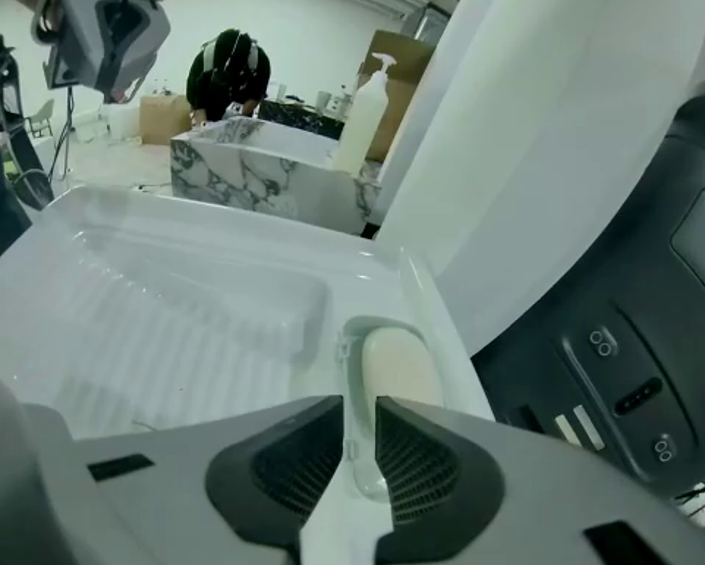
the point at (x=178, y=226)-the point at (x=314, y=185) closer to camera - the point at (x=178, y=226)
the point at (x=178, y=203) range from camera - 209mm
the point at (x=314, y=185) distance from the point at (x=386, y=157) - 848mm
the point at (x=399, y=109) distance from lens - 1021mm
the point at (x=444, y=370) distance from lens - 163mm
